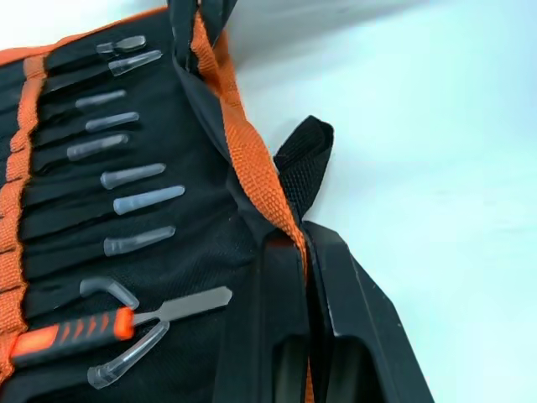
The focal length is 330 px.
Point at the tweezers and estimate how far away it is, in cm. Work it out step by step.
Location: (126, 172)
Edges: (23, 196), (165, 166)
Size in pixels = √((165 - 23)² + (196 - 166)²) = 145 px
Real size ≈ 6.4 cm
Distance from the camera = focal length · real size / size in pixels = 330 · 6.4 / 145 = 14.6 cm
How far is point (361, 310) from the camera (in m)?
0.062
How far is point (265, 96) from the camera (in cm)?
15.2
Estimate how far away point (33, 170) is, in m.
0.149
